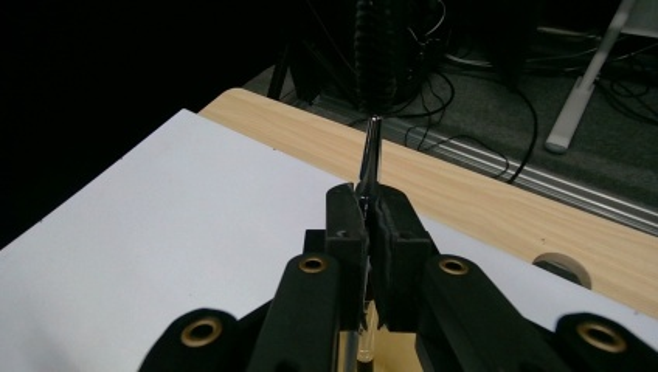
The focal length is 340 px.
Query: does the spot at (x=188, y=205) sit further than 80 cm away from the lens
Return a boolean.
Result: false
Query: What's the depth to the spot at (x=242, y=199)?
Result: I'd estimate 40.8 cm.
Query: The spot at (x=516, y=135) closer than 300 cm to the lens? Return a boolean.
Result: true
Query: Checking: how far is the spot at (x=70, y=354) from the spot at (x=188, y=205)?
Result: I'd say 18.3 cm.
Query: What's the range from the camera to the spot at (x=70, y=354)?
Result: I'd estimate 32.4 cm.
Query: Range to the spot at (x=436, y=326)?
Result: It's roughly 6.3 cm from the lens.
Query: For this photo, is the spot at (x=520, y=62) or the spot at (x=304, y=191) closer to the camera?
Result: It looks like the spot at (x=304, y=191) is nearer.
